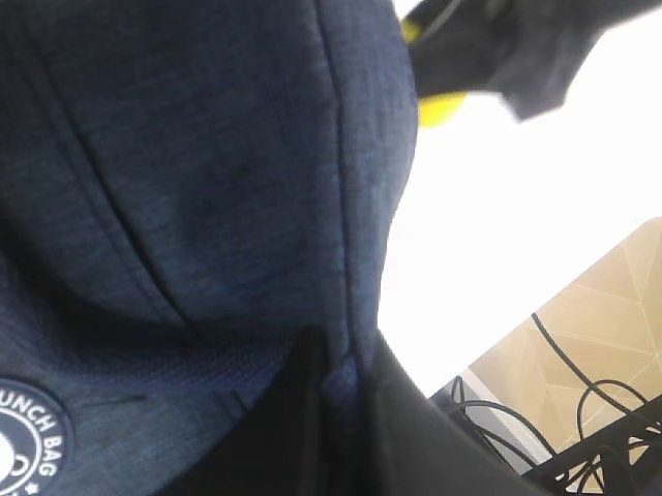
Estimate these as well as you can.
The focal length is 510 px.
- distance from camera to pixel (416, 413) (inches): 3
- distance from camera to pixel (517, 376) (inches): 52
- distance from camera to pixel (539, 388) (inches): 54
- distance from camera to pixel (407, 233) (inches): 13
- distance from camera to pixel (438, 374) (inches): 14
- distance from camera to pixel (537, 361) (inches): 53
